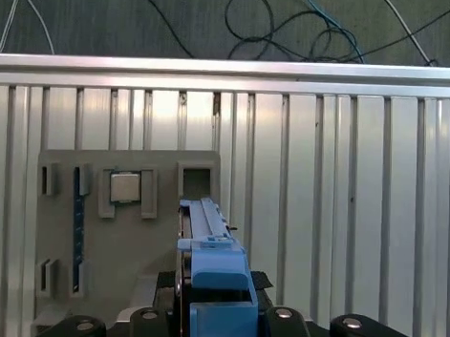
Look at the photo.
Judging sizes from this photo as if everything were the same distance away, would you underestimate or overestimate the size of the disk relative to the processor chip at <125, 187>?
Overestimate.
With only the camera's flash as light, would the disk receive less flash light than the grey fixture?
No.
If the processor chip at <125, 187> were knocked directly away from the disk, would it slide toward the left or right edge of the picture?
Left.
To avoid crossing, the arm entering from the image's right edge should take which object, the processor chip at <125, 187> or the disk?
The disk.
